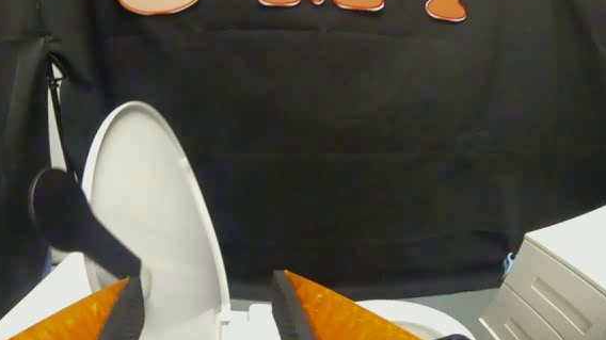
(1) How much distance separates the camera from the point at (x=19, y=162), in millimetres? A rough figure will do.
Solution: 775
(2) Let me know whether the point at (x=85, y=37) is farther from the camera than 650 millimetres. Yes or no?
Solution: Yes.
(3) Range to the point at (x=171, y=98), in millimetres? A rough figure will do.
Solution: 972
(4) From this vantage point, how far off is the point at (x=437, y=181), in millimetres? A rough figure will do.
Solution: 1203
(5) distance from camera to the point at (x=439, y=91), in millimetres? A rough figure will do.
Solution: 1081
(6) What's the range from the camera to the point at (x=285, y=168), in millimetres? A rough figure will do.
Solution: 1105
